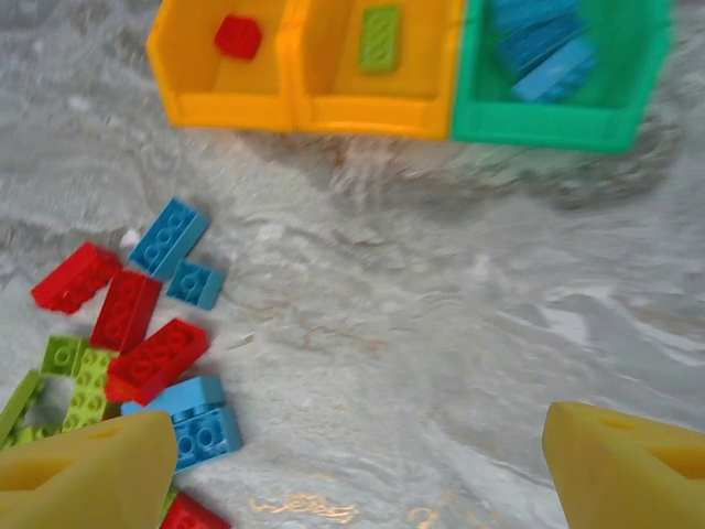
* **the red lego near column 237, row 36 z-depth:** 39.5 cm
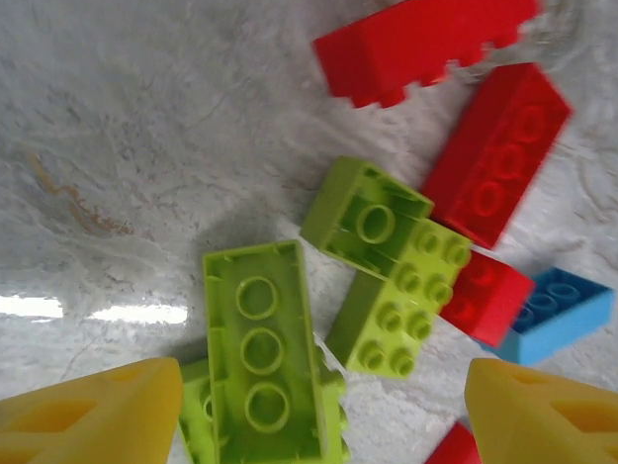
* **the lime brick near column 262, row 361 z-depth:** 11.8 cm
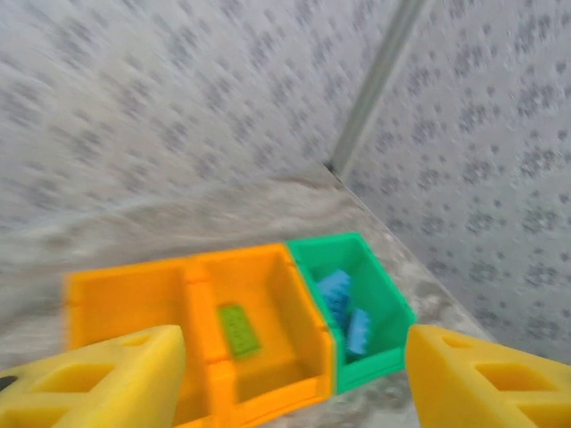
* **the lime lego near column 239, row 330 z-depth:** 42.1 cm
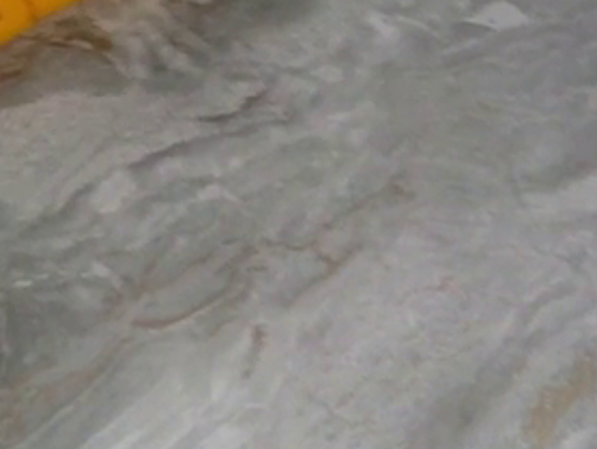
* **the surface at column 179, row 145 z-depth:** 38.3 cm
